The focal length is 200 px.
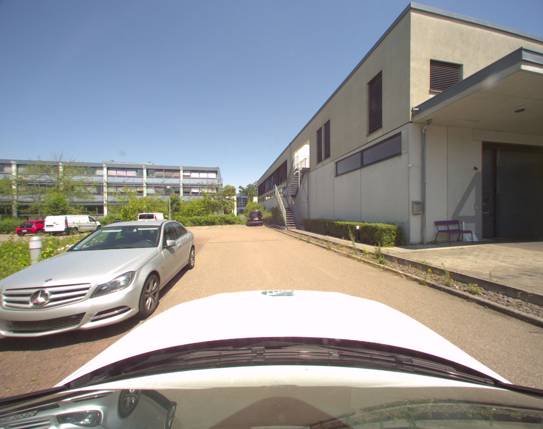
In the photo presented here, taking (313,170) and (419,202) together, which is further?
(313,170)

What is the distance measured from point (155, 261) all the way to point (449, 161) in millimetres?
10715

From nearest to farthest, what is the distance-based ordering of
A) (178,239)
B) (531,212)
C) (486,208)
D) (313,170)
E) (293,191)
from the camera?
(178,239)
(486,208)
(531,212)
(313,170)
(293,191)

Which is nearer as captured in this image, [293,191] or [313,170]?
[313,170]

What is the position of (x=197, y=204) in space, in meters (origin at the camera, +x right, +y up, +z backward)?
(-10.50, 1.19, -27.57)

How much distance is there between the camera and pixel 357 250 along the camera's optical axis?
24.0ft

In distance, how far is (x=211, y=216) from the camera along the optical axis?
26.8 meters

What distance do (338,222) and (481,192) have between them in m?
6.19

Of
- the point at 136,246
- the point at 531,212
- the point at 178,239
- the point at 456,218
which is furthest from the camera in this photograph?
the point at 531,212

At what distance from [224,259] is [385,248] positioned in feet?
18.7

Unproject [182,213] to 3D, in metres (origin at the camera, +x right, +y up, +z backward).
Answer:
(-12.76, -0.05, -27.81)

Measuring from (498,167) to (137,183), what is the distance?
4298 centimetres

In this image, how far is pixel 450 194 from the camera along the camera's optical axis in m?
8.30

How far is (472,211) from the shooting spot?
336 inches

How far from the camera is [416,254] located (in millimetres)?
6214

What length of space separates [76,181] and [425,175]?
39611 millimetres

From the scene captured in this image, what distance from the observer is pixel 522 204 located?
31.9 feet

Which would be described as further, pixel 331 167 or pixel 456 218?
pixel 331 167

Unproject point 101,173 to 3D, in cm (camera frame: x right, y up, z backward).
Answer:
(-2937, 663, -3428)

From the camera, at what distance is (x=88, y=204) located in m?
33.8

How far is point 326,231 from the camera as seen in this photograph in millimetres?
12482

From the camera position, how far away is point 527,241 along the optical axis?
8.15m

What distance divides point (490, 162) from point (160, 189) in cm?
4644
